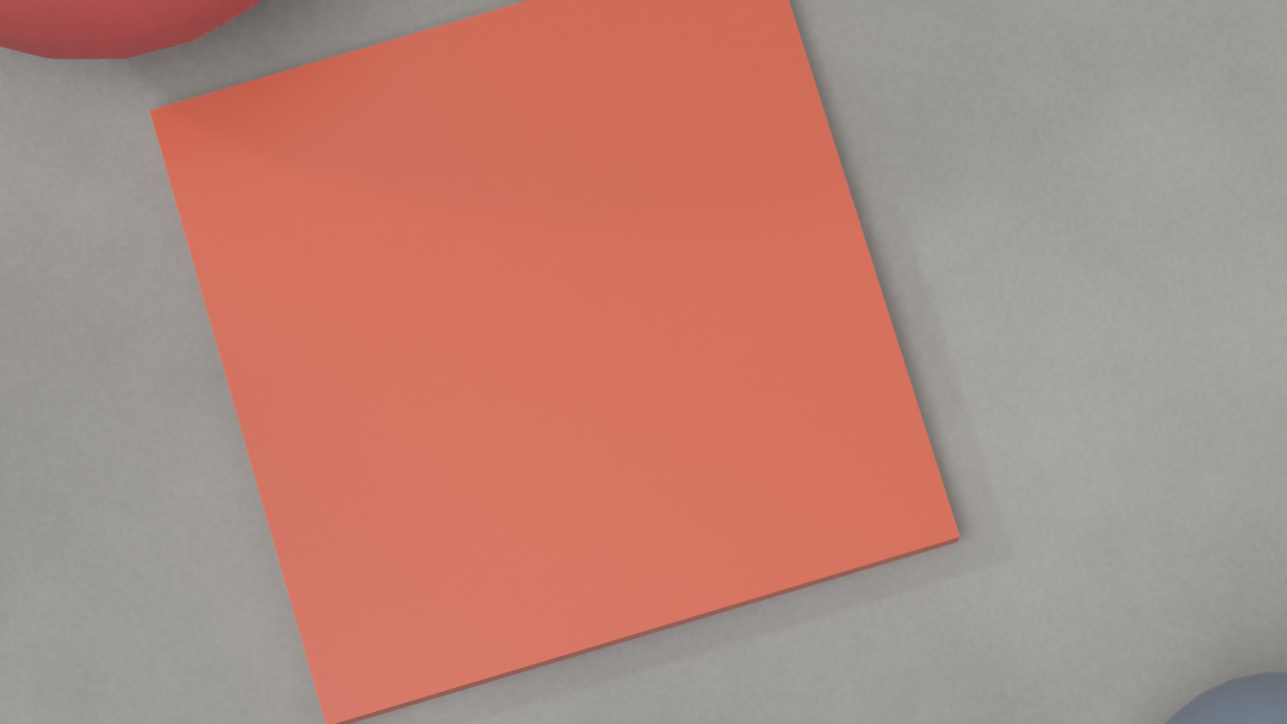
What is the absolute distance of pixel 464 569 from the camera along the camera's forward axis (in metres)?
0.576

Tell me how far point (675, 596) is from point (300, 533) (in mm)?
50

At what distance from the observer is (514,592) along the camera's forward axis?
576mm

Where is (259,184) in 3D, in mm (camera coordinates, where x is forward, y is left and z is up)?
(587, 52, 24)

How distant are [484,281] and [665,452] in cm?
3.3

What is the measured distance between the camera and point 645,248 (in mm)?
585

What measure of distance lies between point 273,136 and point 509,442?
0.173 ft

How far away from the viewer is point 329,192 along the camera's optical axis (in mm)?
586

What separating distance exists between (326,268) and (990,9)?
97mm

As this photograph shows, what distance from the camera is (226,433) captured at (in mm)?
585

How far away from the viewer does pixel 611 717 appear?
0.577m

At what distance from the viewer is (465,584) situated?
57.6 cm

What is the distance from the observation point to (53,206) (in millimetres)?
591

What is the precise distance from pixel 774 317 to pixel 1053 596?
2.07 inches

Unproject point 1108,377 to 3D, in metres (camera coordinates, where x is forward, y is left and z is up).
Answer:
(0.585, -0.062, -0.002)

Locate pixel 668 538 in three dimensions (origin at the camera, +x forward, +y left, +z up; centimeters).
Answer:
(57.7, -0.3, -2.3)

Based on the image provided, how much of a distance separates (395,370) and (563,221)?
0.099ft

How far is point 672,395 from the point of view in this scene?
22.86 inches
